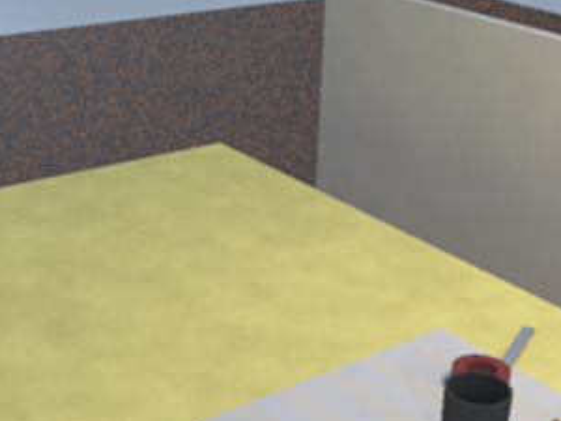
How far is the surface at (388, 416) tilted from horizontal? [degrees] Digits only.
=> 0
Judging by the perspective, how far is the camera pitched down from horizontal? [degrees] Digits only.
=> 22
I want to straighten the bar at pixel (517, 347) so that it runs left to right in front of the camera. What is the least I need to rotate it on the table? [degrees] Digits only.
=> 62
